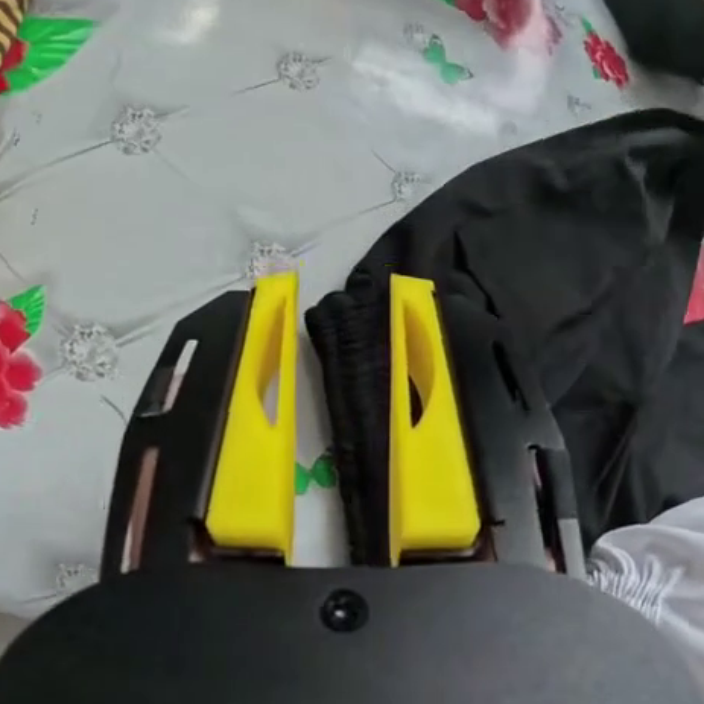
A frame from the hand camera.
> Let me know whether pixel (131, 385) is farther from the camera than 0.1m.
Yes.
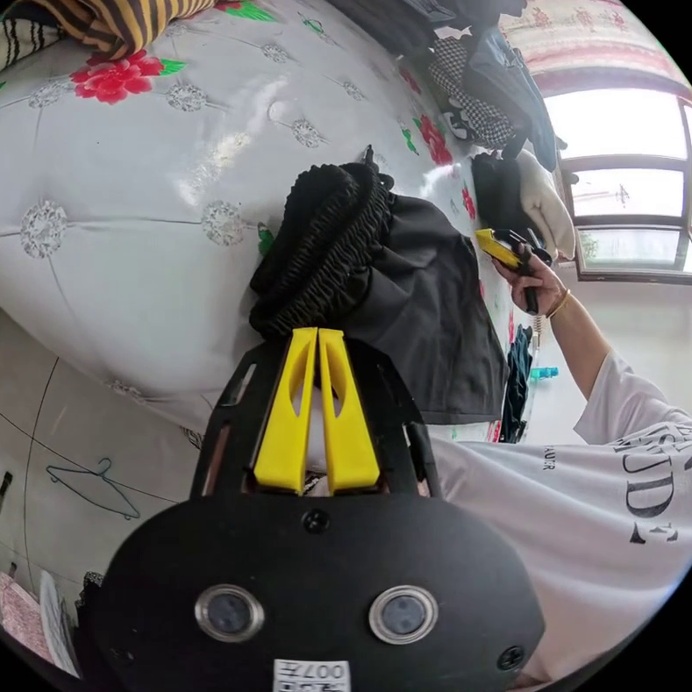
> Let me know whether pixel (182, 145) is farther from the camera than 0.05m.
Yes.
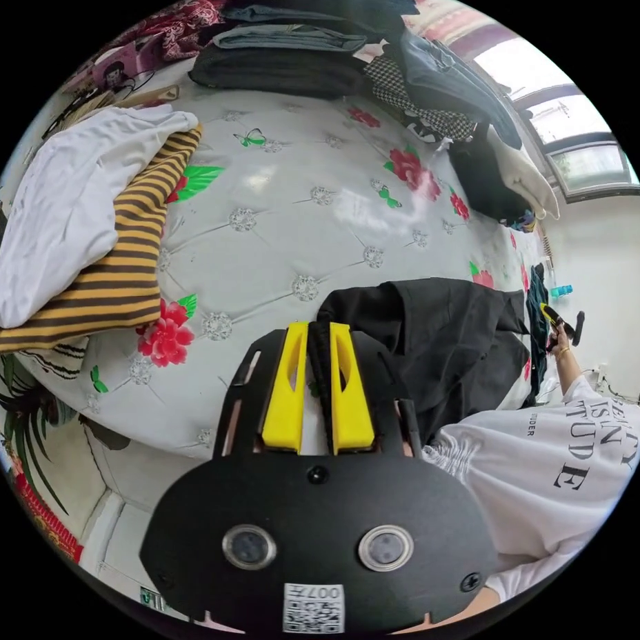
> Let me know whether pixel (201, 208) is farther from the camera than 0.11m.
Yes.
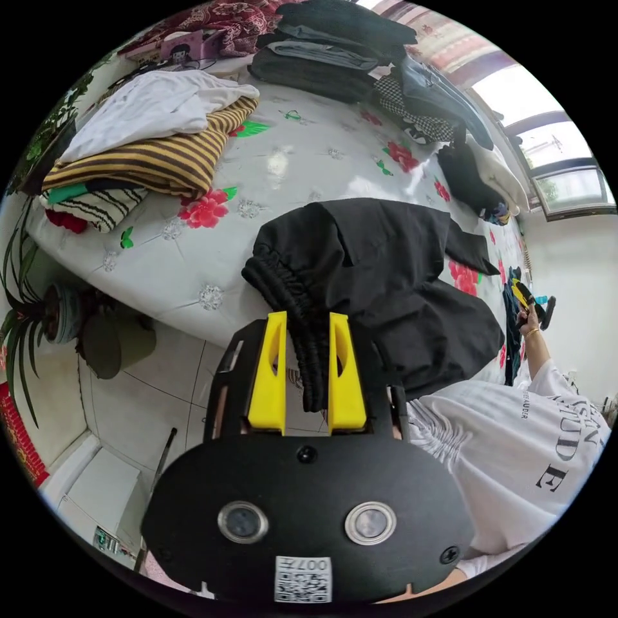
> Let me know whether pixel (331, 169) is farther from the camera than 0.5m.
No.
